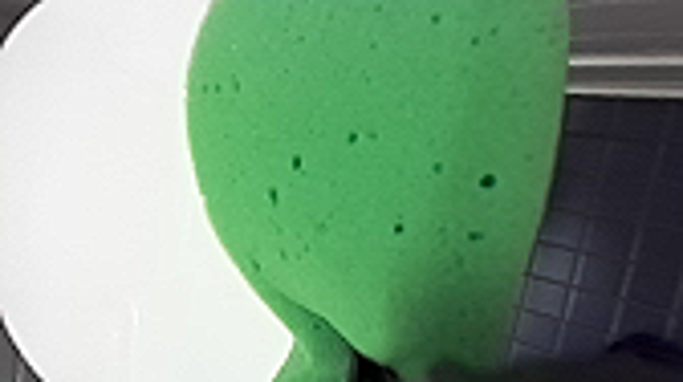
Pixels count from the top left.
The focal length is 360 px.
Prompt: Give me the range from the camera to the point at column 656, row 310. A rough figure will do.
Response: 44 cm

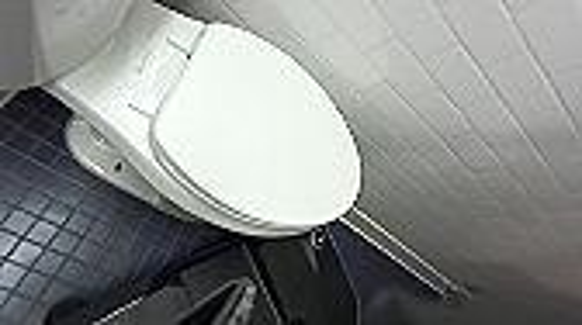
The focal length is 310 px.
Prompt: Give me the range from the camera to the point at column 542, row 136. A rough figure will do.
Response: 66 cm

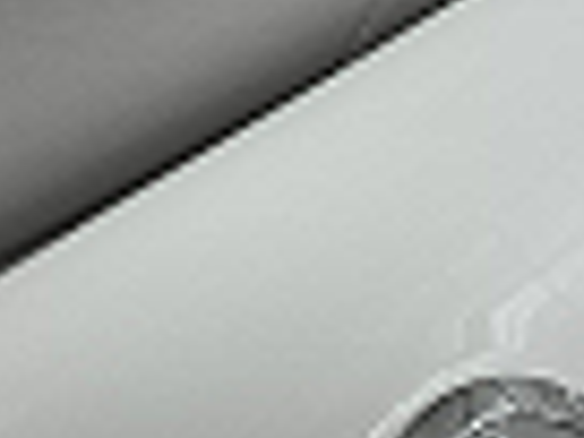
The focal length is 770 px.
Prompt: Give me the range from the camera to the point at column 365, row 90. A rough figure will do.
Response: 16 cm

